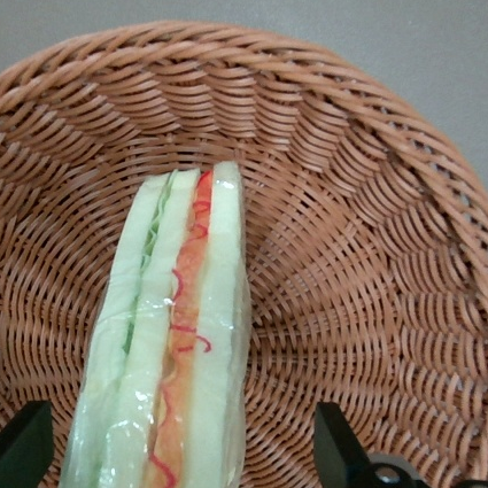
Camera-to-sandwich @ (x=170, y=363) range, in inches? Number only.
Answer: 5.8
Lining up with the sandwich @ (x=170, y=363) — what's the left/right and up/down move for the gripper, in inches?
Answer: left: 0.2, up: 0.9
